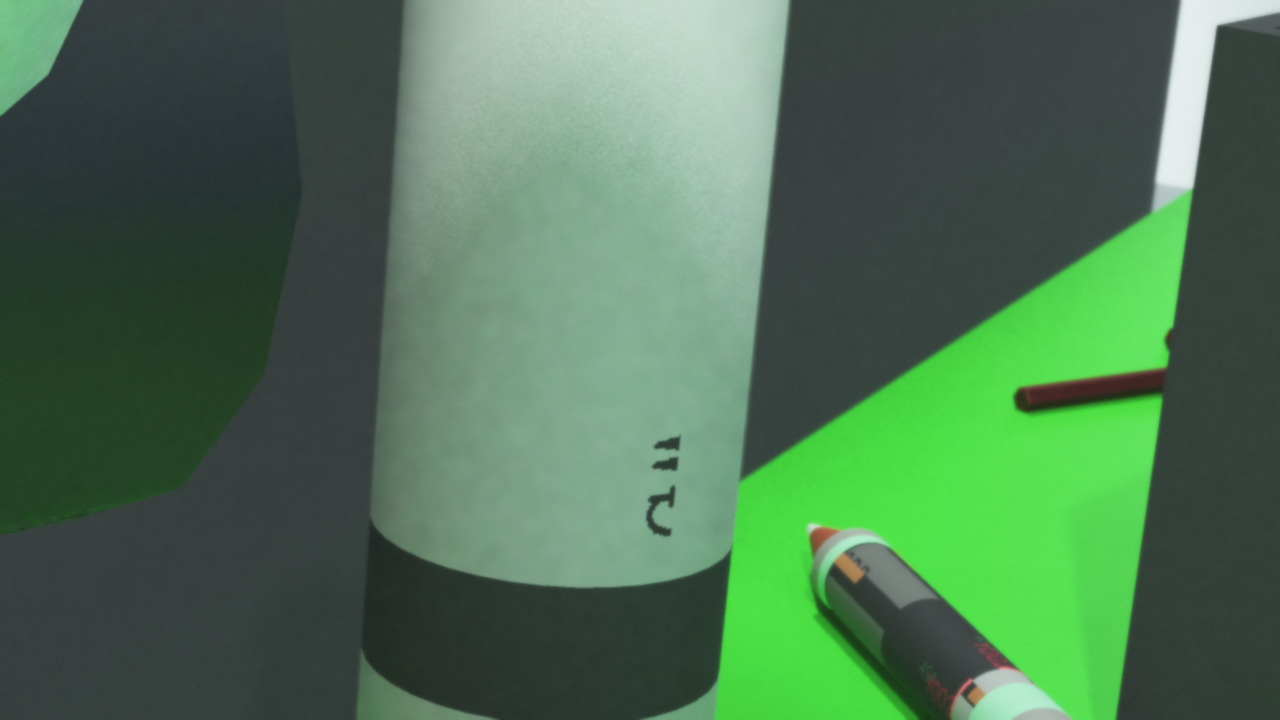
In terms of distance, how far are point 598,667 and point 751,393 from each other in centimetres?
56.3

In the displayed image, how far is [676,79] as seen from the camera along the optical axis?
1.226 ft

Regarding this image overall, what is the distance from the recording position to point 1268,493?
1.349 ft

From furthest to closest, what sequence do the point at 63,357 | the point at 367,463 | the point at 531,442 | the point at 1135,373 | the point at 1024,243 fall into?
the point at 1024,243
the point at 367,463
the point at 1135,373
the point at 531,442
the point at 63,357

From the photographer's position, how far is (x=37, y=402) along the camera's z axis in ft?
0.593

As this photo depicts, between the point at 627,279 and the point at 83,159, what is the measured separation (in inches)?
8.11

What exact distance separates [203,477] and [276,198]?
461mm

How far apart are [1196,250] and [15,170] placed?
266 millimetres

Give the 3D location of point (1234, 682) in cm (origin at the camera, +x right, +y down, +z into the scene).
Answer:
(8.8, 4.8, 42.0)

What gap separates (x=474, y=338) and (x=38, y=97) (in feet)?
0.693

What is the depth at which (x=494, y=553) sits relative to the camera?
1.280ft

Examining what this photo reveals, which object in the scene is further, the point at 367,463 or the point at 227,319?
the point at 367,463

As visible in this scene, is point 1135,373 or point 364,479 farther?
point 364,479

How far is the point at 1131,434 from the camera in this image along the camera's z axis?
62.6 cm

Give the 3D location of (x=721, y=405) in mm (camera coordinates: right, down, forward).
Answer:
(11, 6, 396)

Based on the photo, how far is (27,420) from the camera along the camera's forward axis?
0.181 meters

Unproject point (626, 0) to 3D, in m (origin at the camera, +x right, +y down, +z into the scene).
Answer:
(-0.002, -0.047, 0.368)

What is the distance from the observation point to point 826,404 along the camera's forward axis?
1029mm

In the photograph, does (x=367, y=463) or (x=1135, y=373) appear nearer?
(x=1135, y=373)

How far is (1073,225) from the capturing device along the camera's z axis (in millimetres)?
1300

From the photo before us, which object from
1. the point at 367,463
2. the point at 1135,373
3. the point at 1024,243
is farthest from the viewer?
the point at 1024,243

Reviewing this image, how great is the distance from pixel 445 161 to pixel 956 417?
0.267 metres

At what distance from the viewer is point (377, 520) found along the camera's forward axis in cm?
40.6
